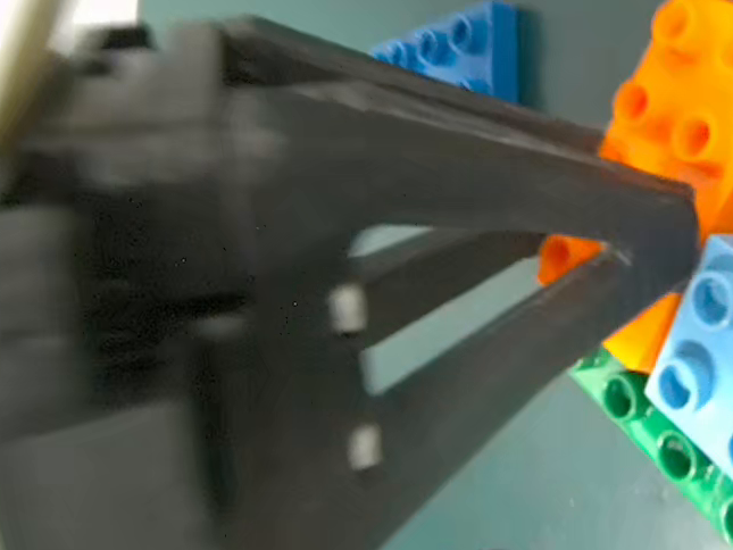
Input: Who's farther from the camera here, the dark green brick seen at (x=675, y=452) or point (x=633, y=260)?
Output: The dark green brick seen at (x=675, y=452) is further away.
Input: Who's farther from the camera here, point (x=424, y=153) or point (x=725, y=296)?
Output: Point (x=725, y=296) is further away.
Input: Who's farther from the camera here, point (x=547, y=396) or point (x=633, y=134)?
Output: Point (x=547, y=396) is further away.
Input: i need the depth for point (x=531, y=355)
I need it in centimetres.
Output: Depth: 12.1 centimeters.
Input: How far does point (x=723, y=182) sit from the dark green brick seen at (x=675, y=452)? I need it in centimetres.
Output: That's roughly 4.9 centimeters.
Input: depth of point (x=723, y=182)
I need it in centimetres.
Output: It's 13.0 centimeters away.
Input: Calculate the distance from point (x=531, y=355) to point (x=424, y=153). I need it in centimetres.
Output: Looks like 3.7 centimeters.
